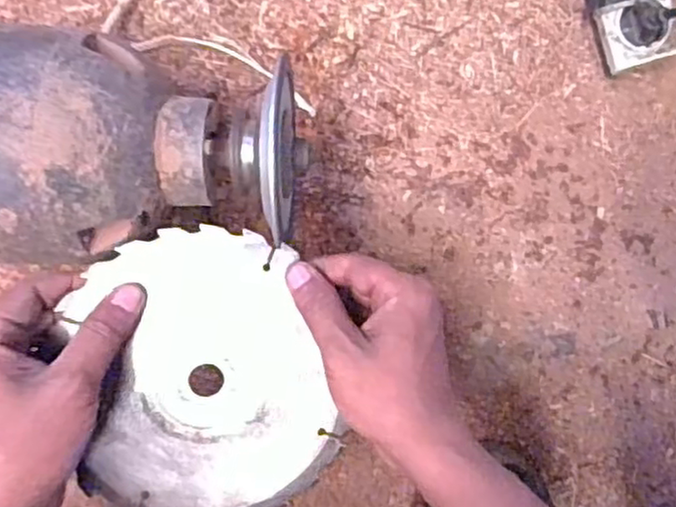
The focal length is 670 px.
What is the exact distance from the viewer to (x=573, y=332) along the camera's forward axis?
21.27 inches

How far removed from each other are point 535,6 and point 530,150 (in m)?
0.124

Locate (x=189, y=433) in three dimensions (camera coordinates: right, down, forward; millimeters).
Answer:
(-82, 104, 421)

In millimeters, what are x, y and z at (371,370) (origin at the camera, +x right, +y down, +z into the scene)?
(20, 62, 361)

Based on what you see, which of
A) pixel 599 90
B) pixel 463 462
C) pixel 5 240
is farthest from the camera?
pixel 599 90

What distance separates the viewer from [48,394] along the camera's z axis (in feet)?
1.193

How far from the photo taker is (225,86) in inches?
21.90

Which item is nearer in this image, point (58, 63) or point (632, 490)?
point (58, 63)

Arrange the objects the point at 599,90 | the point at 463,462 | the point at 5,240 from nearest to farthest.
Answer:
the point at 463,462
the point at 5,240
the point at 599,90

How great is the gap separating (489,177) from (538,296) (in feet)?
0.358

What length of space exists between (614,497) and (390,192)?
1.094ft

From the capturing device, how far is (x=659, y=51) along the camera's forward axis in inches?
19.52

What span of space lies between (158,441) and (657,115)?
1.513 feet

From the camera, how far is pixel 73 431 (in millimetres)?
372

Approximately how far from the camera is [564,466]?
56.7 centimetres

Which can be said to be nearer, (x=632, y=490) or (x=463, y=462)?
(x=463, y=462)

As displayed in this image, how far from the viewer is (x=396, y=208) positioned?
555 mm

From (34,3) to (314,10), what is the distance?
0.212 m

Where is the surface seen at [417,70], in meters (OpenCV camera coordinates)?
(0.067, -0.151, 0.546)

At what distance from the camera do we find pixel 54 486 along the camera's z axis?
1.219 feet

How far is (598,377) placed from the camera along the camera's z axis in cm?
55.3

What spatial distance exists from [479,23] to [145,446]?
0.399 m

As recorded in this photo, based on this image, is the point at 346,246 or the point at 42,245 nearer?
the point at 42,245
